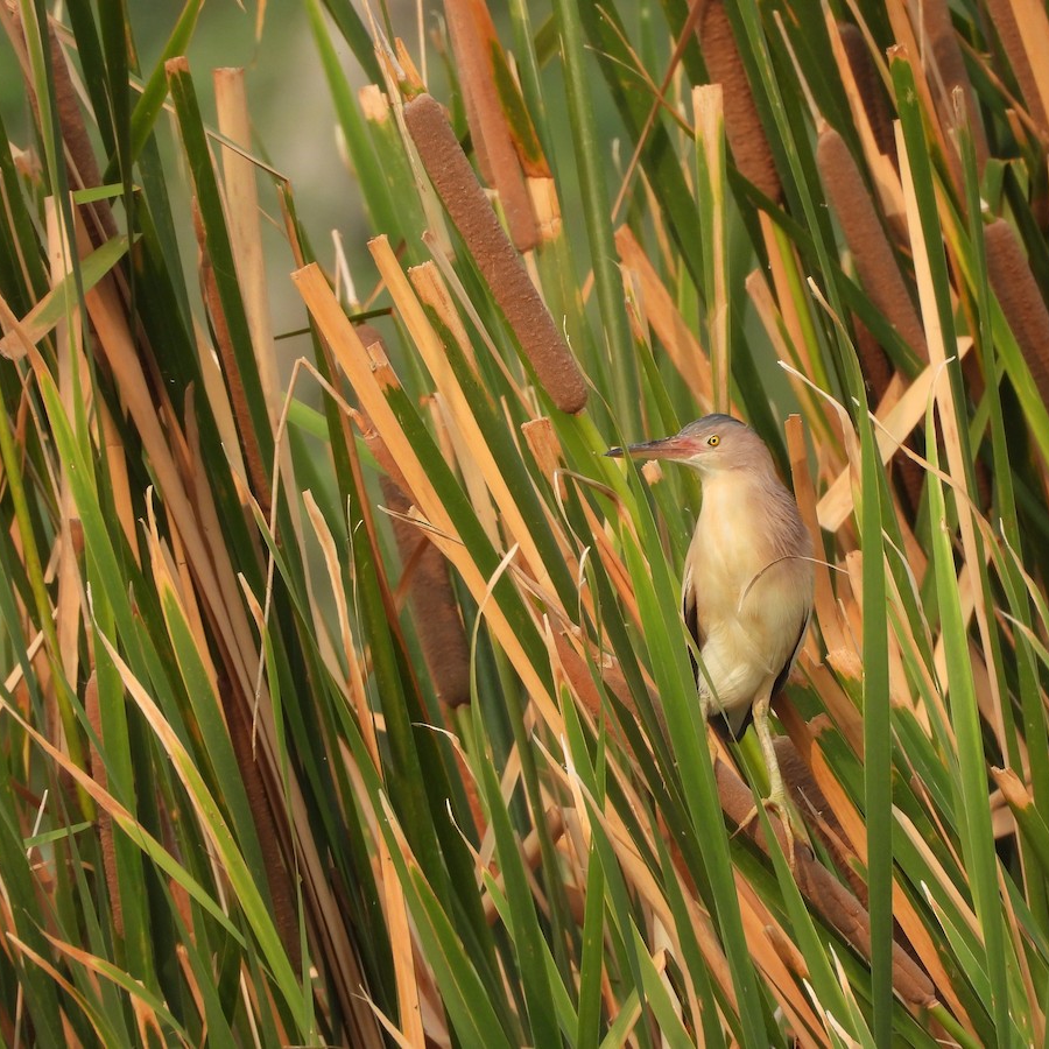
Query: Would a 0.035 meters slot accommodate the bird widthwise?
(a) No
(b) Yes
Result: a
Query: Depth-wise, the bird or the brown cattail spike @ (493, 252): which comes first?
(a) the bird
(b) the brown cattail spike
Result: b
